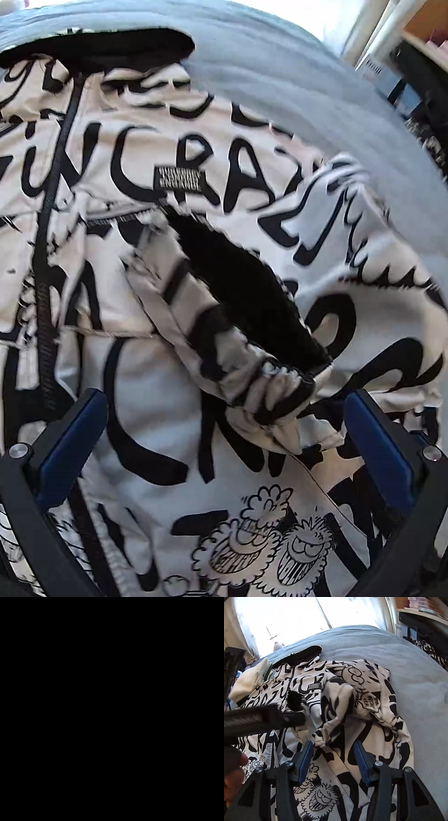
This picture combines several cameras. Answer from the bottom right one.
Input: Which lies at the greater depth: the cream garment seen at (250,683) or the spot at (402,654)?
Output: The cream garment seen at (250,683).
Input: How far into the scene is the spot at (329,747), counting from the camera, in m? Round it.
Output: 0.17 m.
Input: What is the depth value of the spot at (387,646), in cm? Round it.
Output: 42 cm.
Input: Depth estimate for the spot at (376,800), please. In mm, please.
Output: 39 mm.
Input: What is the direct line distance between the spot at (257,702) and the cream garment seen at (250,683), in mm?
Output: 185 mm.
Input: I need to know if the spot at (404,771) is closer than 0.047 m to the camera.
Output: No.
